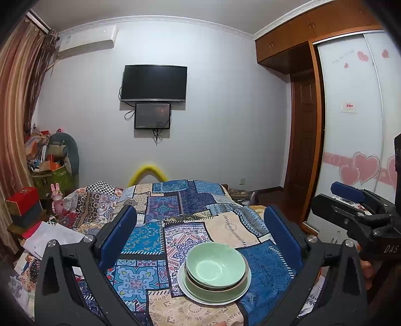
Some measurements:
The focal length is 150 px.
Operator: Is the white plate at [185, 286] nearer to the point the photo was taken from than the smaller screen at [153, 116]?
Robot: yes
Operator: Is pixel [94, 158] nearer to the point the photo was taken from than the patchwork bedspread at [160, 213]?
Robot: no
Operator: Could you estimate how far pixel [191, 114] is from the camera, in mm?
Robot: approx. 1749 mm
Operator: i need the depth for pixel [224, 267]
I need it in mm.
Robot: approx. 334 mm
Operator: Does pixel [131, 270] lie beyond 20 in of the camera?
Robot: no
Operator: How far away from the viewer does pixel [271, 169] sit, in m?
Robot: approx. 2.305 m
